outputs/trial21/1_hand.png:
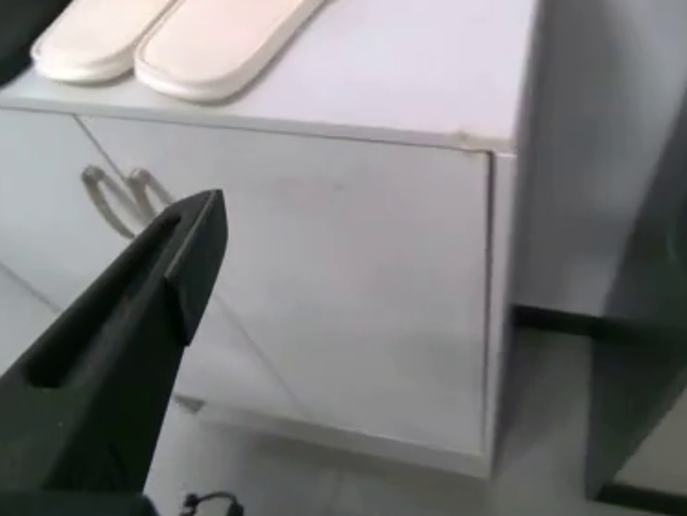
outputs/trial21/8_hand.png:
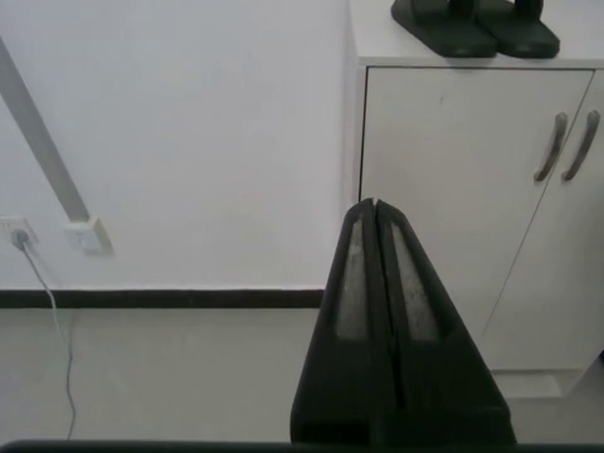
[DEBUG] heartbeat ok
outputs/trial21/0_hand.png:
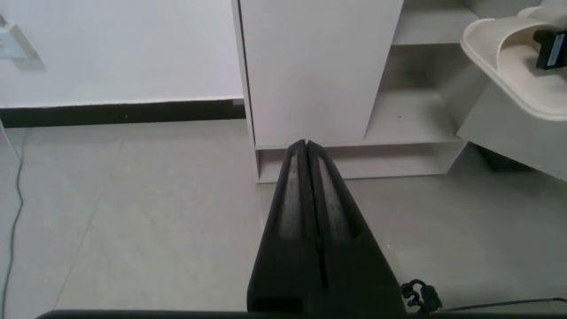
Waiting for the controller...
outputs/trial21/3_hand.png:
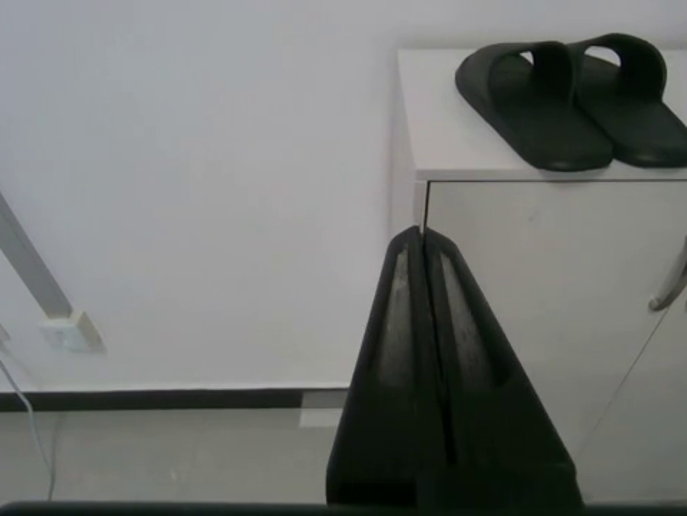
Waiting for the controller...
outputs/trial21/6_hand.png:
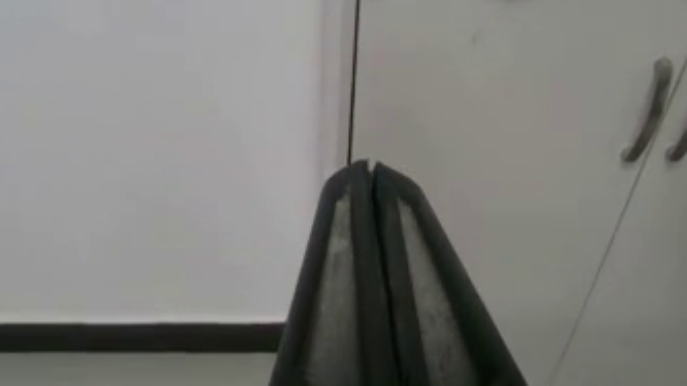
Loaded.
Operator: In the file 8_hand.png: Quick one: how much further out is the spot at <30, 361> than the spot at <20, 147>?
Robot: Something like 18.5 cm.
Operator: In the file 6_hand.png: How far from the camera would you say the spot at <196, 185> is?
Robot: Roughly 81.6 cm.
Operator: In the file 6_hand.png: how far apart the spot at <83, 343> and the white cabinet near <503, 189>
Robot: My estimate is 71.7 cm.
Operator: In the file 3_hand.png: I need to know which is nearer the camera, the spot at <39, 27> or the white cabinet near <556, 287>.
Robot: The white cabinet near <556, 287>, by the look of it.
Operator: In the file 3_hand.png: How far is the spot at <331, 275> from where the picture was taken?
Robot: It's about 71.3 cm away.
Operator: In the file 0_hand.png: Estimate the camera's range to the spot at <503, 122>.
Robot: The depth is 48.8 cm.
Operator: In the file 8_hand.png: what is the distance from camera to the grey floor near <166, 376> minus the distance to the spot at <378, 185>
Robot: Depth difference is 43.2 cm.
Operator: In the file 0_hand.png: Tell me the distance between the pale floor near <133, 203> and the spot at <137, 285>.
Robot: ~19.0 cm
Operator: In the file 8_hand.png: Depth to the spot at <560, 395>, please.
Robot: Approximately 84.1 cm.
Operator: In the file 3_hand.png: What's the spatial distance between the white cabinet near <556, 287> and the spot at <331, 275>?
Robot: Close to 39.4 cm.
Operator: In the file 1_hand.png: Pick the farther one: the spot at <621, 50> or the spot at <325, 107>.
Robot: The spot at <621, 50>, it's more distant.
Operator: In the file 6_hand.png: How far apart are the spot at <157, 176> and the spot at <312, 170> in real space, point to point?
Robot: The distance is about 18.7 cm.
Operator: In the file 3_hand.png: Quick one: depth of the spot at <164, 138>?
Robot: It's about 57.5 cm away.
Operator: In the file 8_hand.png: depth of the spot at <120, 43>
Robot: It's roughly 63.5 cm from the lens.
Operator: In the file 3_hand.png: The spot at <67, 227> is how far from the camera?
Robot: Around 66.0 cm.
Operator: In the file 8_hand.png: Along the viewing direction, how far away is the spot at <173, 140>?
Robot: 73.3 cm from the camera.
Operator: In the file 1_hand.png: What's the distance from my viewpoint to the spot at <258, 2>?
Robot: About 35.7 cm from the camera.
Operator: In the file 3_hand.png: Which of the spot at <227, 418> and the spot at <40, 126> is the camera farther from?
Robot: The spot at <227, 418>, by depth.
